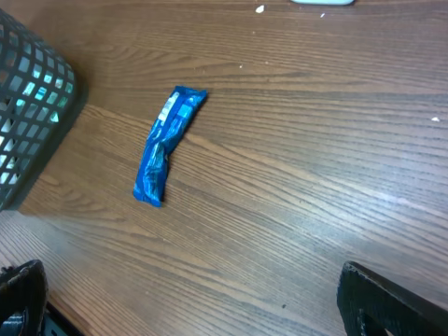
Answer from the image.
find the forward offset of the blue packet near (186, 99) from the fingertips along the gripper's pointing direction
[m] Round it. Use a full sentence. The along-axis distance from the fingertips to the blue packet works out to 0.38m.
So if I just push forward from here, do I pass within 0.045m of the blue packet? Yes
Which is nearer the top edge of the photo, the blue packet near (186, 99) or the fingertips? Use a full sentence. The blue packet near (186, 99) is nearer the top of the photo than the fingertips.
